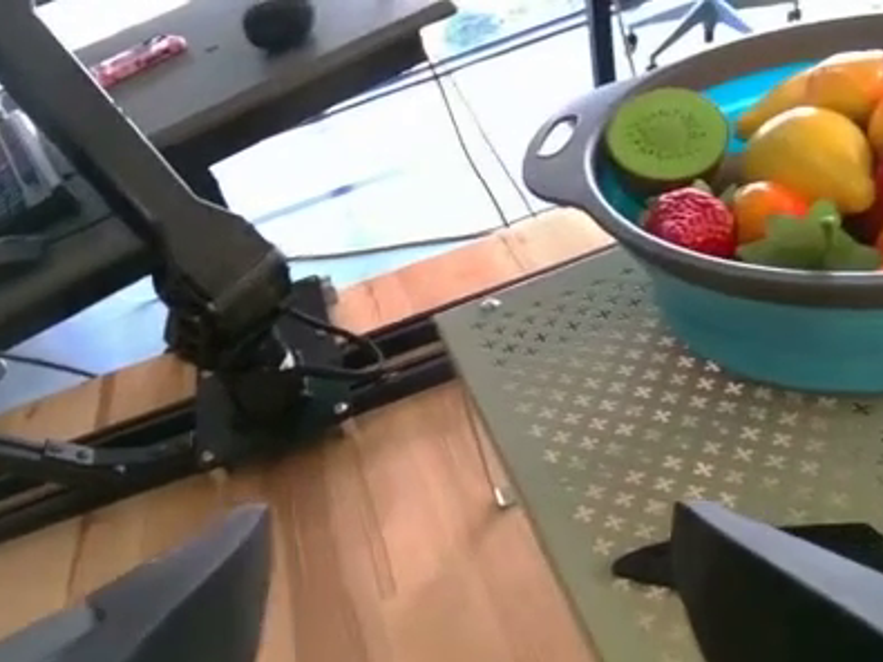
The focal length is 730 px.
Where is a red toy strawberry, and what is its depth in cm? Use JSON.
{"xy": [687, 220], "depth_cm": 25.2}
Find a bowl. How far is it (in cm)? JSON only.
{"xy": [812, 332], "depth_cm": 23.2}
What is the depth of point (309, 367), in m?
0.564
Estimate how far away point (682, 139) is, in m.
0.294
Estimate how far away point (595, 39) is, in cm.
228.0
